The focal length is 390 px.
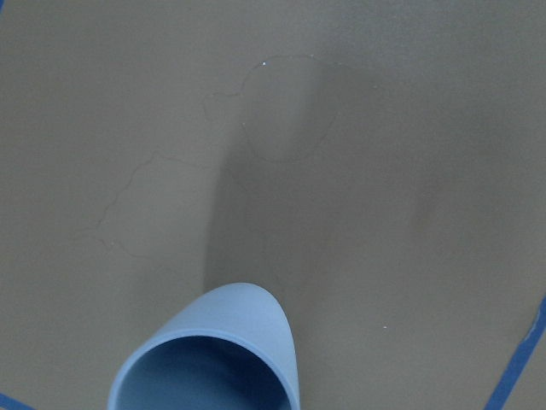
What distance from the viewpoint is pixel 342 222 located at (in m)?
0.255

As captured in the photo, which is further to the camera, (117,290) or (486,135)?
(117,290)

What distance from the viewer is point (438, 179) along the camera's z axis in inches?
9.71

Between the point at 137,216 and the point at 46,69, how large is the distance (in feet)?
0.375

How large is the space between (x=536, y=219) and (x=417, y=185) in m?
0.076

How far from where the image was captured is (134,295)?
271mm

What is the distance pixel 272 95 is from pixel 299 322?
150 mm

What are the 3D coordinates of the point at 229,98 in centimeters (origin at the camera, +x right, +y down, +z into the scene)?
(-2.8, -6.7, 25.2)

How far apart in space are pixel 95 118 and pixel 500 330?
299 millimetres

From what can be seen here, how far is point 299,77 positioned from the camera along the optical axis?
0.811 feet

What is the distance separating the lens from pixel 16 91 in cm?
26.4

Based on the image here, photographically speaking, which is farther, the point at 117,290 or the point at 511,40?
the point at 117,290

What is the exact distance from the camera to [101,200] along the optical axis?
266 millimetres

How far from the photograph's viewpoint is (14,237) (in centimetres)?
27.4

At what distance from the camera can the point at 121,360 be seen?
27.7 centimetres

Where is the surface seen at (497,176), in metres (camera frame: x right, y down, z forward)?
(0.139, -0.017, 0.243)

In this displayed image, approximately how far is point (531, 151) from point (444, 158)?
5.1 centimetres

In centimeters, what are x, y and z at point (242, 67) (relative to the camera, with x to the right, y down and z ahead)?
(-1.9, -8.7, 25.0)

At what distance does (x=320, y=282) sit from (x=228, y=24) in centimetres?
17.6

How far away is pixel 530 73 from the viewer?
9.28 inches
